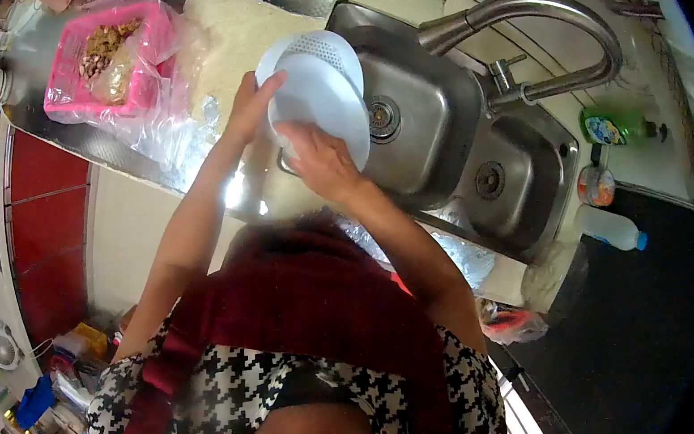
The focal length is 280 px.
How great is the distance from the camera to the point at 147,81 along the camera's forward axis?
1.135 feet

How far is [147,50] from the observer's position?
0.31 metres

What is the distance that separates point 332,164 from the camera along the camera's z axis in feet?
1.11

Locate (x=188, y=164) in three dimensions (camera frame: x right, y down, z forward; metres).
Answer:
(-0.307, -0.101, 0.467)

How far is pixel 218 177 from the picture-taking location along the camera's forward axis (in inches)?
13.06

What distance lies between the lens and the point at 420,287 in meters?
0.33

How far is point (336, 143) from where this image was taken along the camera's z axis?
0.35 m

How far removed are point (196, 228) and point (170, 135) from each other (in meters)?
0.25

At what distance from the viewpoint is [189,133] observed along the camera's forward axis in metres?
0.46

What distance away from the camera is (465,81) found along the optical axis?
0.56 meters

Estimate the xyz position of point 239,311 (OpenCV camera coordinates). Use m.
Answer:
(-0.087, 0.080, 0.207)

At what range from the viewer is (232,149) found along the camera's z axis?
1.102 feet

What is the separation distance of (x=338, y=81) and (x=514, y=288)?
637mm

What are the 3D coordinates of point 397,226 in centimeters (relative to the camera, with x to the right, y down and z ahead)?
(6.7, 1.3, 36.0)
